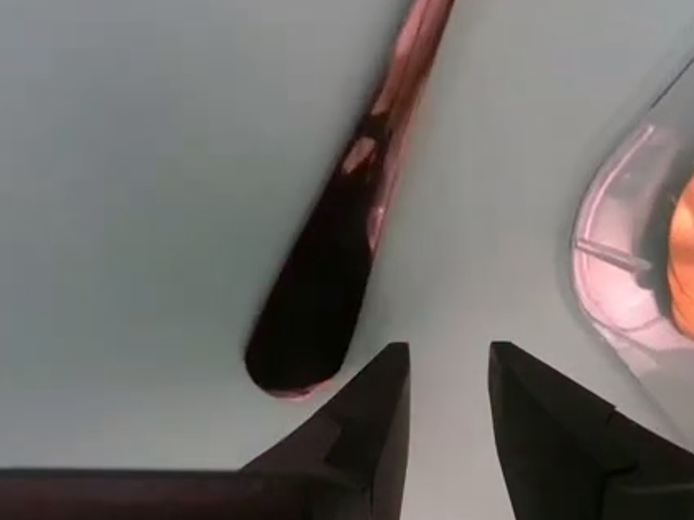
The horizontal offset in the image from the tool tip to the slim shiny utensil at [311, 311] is 28mm left.
